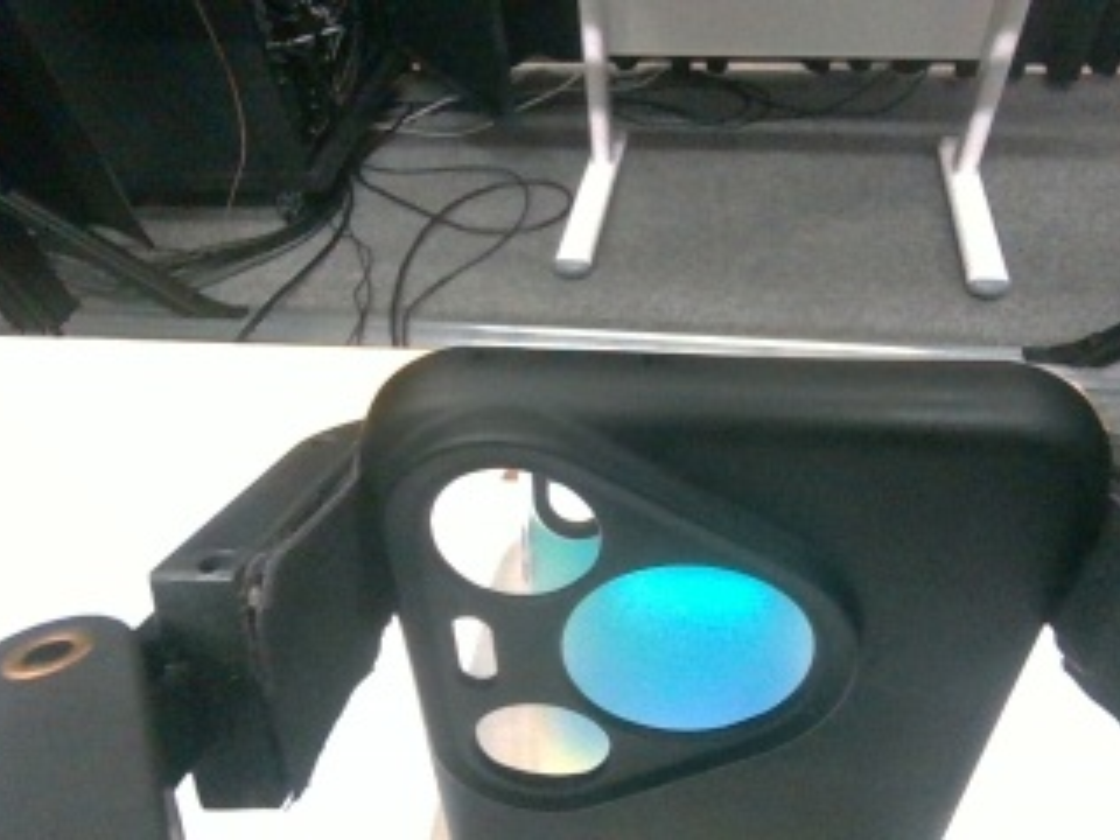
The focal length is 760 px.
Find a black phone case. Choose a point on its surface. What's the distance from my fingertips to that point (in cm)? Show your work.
Where the fingertips would meet: pixel (692, 463), depth: about 11.2 cm
Black phone case: pixel (733, 614), depth: about 8.2 cm
Forward = object depth - fingertip depth = 8.2 - 11.2 = -3.0 cm
Right of the fingertips: about 0.2 cm
Down from the fingertips: about 1.5 cm
Total distance = sqrt(forward^2 + right^2 + down^2) = sqrt((-3.0)^2 + 0.2^2 + 1.5^2) = 3.4 cm
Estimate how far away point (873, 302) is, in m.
1.367
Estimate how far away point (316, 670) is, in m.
0.074
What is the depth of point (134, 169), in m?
1.428
